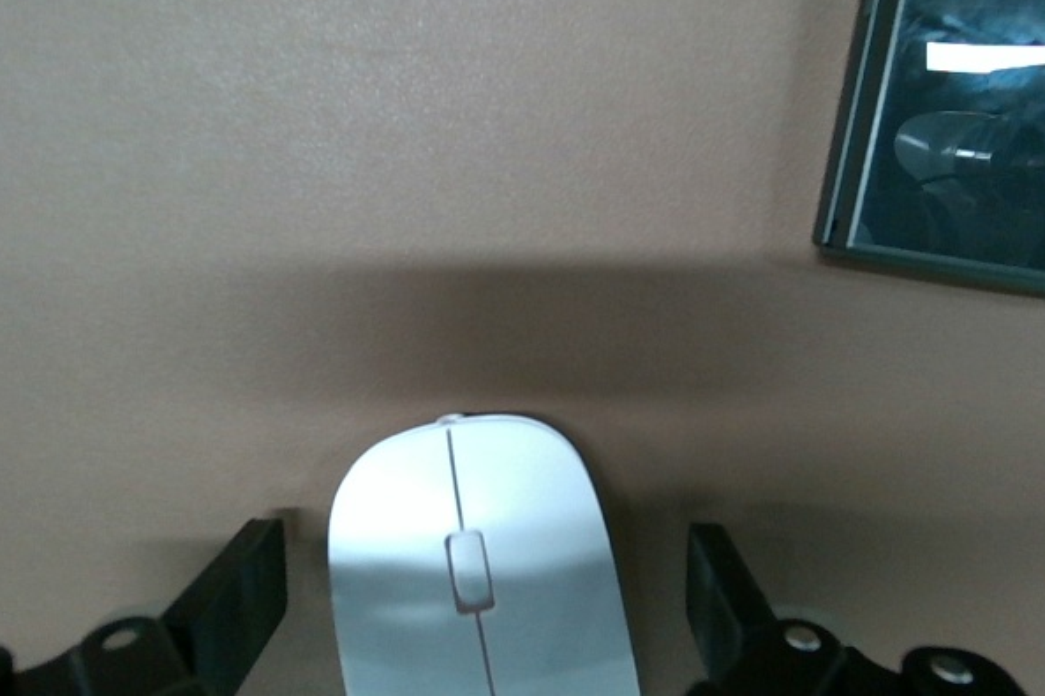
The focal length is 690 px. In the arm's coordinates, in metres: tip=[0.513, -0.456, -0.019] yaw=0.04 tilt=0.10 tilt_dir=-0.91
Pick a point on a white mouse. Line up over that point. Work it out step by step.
White mouse: at (476, 585)
Where the gripper would land: (487, 538)
Gap right in the image ≈ -0.002 m
Gap up in the image ≈ 0.002 m
Image right, in the arm's axes = (cos(yaw), sin(yaw)) = (cos(0.04), sin(0.04)) = (0.999, 0.040)
Image up, in the arm's axes = (-sin(yaw), cos(yaw)) = (-0.040, 0.999)
Move = gap right × image right + gap up × image up = -0.002 × (0.999, 0.040) + 0.002 × (-0.040, 0.999) = (-0.002, 0.002) m
Goal = tip + move = (0.513, -0.456) + (-0.002, 0.002) = (0.511, -0.454) m
Length of the move = √((-0.002)² + 0.002²) = 0.003 m
Lined up already (within 0.02 m)? 0.003 < 0.02, so yes
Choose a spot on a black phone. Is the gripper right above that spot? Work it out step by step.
Black phone: at (957, 171)
Where the gripper would land: (487, 538)
Gap right in the image ≈ 0.099 m
Gap up in the image ≈ 0.086 m
Image right, in the arm's axes = (cos(yaw), sin(yaw)) = (cos(0.04), sin(0.04)) = (0.999, 0.040)
Image up, in the arm's axes = (-sin(yaw), cos(yaw)) = (-0.040, 0.999)
Move = gap right × image right + gap up × image up = 0.099 × (0.999, 0.040) + 0.086 × (-0.040, 0.999) = (0.095, 0.090) m
Goal = tip + move = (0.513, -0.456) + (0.095, 0.090) = (0.608, -0.366) m
Length of the move = √(0.095² + 0.090²) = 0.131 m
Lined up (within 0.02 m)? 0.131 ≥ 0.02, so no
